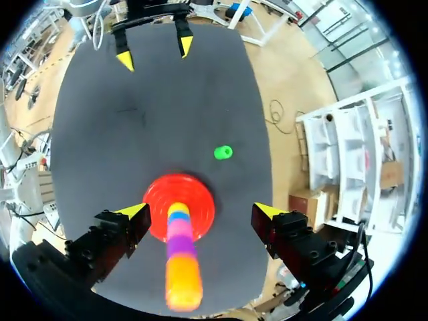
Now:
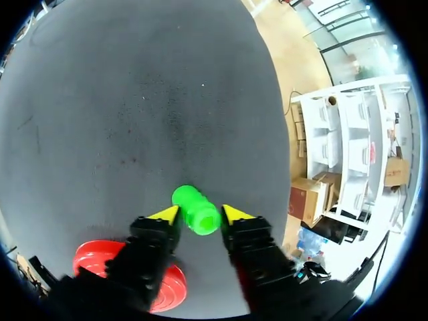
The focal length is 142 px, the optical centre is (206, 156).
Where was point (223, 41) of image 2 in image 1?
[237, 90]
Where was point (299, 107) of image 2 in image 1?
[303, 125]
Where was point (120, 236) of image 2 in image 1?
[188, 171]
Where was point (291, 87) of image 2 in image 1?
[296, 108]
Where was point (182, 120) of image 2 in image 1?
[222, 124]
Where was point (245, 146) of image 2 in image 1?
[246, 136]
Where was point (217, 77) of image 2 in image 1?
[234, 108]
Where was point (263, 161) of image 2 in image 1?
[254, 144]
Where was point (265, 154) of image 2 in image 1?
[255, 141]
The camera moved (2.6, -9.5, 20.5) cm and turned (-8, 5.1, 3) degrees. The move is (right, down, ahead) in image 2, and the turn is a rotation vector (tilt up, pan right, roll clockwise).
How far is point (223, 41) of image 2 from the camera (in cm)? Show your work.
Match in image 1: (237, 90)
Lens distortion: too large to triangulate
Estimated depth ≈ 13.2 cm
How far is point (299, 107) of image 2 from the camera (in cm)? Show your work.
Match in image 1: (303, 125)
Lens distortion: too large to triangulate
Estimated depth ≈ 111.9 cm
